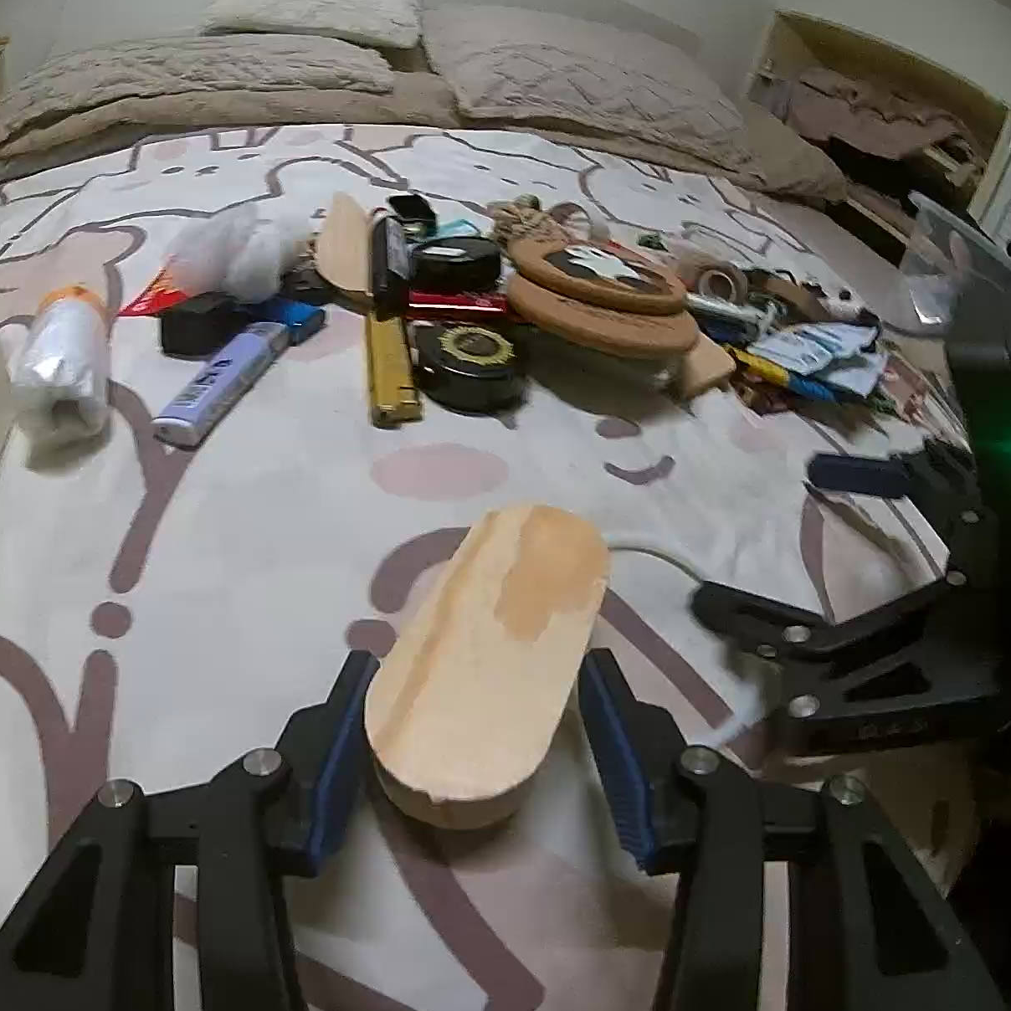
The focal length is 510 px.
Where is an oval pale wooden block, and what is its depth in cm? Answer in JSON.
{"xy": [469, 696], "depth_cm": 10.0}
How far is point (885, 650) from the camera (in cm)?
12.0
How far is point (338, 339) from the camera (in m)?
0.222
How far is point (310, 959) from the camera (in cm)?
7.9
